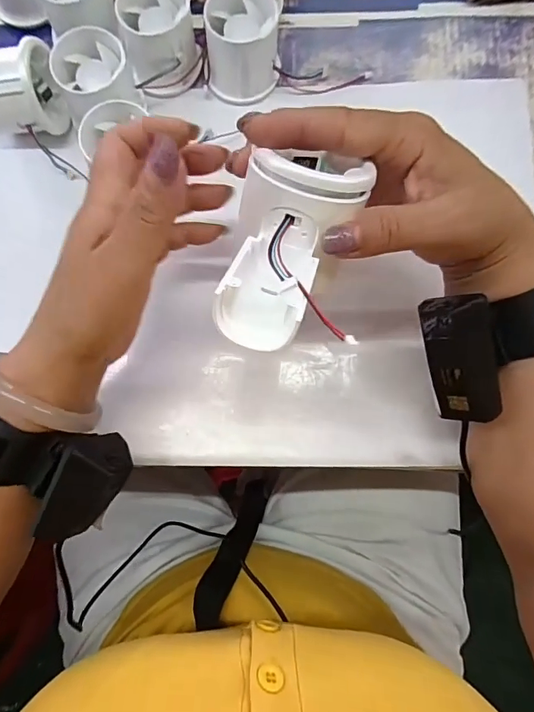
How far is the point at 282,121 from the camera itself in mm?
186

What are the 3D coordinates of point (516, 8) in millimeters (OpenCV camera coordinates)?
(197, -275, 367)

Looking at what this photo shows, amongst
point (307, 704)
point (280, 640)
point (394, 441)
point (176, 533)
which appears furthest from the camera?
point (176, 533)

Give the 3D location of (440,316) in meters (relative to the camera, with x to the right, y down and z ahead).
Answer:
(0.086, -0.019, 0.223)

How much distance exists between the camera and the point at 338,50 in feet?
1.172

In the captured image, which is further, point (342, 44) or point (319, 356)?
point (342, 44)

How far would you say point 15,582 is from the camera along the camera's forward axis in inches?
11.46

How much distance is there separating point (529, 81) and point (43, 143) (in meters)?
0.373

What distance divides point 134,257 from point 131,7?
0.806ft

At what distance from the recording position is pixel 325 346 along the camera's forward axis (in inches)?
12.68

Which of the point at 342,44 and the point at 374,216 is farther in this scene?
the point at 342,44

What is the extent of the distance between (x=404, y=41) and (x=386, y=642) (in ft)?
1.390

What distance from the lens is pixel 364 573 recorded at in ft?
1.303

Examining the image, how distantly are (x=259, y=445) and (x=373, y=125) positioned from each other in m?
0.201

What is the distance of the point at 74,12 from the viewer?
12.48 inches

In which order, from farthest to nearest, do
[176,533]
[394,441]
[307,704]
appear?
[176,533]
[394,441]
[307,704]

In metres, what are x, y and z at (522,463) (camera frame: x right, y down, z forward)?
(0.147, 0.063, 0.258)

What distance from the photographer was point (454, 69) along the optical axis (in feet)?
1.158

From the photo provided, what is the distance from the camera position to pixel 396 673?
21.0 cm

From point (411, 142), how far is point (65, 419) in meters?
0.218

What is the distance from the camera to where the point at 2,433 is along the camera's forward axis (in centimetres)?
20.9

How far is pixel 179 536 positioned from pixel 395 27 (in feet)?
1.592

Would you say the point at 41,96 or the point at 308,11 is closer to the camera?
the point at 41,96
